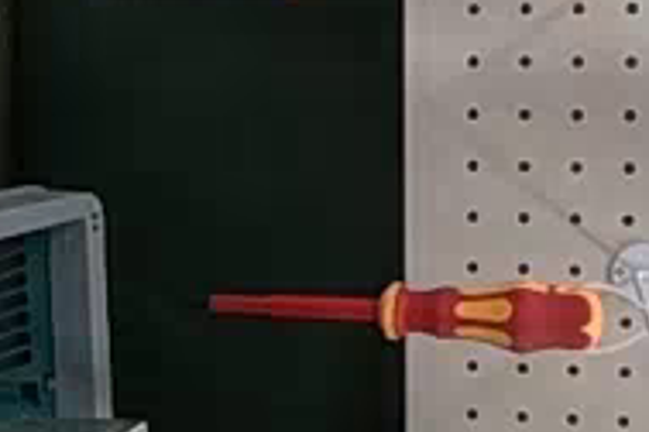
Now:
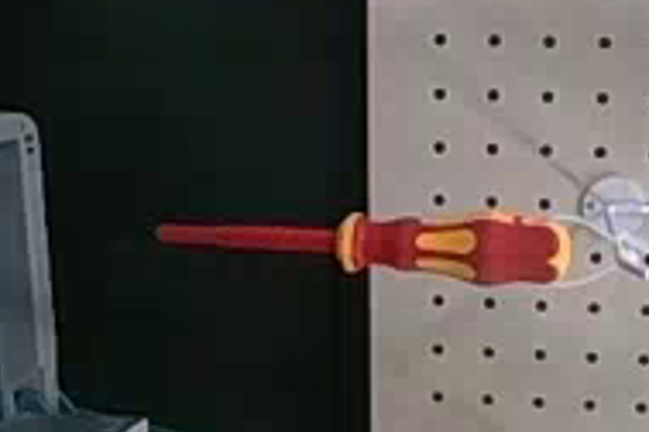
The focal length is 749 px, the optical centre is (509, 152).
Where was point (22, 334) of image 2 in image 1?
[81, 402]
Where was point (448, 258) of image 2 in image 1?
[485, 326]
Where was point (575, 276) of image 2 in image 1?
[607, 342]
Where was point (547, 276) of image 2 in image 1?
[581, 342]
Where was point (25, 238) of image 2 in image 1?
[88, 310]
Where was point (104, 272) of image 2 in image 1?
[149, 339]
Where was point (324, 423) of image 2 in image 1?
out of view
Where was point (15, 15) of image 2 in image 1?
[73, 95]
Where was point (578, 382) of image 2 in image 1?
out of view
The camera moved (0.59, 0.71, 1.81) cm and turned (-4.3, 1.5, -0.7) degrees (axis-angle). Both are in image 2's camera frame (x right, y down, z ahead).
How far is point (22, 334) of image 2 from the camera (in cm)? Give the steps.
Same point in image 1: (81, 402)
Lens distortion: small
Without the rotation = (81, 402) rotated by (4.3, -1.5, 0.7) degrees = (62, 339)
Disparity in x = 62 - 22 = 40 px
Pixels from centre = 62 - 509 = -447 px
Depth = (focal length · move right - pixels from centre · move ahead) / disparity = (749 · 0.59 - (-447) · 1.81) / 40 = (441.91 - (-809.07)) / 40 = 1250.98 / 40 = 31.3 cm
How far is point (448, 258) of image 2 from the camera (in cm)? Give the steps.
Same point in image 1: (485, 326)
Lens distortion: small
Without the rotation = (485, 326) rotated by (4.3, -1.5, 0.7) degrees = (464, 267)
Disparity in x = 464 - 448 = 16 px
Pixels from centre = 464 - 509 = -45 px
Depth = (focal length · move right - pixels from centre · move ahead) / disparity = (749 · 0.59 - (-45) · 1.81) / 16 = (441.91 - (-81.45)) / 16 = 523.36 / 16 = 32.7 cm
